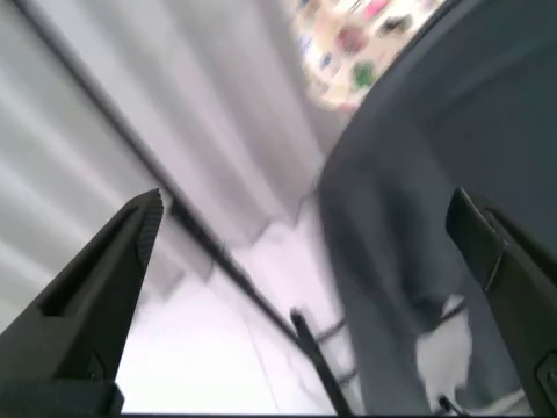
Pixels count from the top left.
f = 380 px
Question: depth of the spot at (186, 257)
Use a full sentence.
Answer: The image puts the spot at (186, 257) at a depth of 145 cm.

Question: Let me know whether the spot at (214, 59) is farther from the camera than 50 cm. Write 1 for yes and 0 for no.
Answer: 1

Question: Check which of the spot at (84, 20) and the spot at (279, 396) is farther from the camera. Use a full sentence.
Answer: Comparing how far the spot at (84, 20) and the spot at (279, 396) are from the camera, the farther is the spot at (279, 396).

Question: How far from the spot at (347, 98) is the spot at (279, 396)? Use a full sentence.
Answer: The distance from the spot at (279, 396) to the spot at (347, 98) is 85 cm.

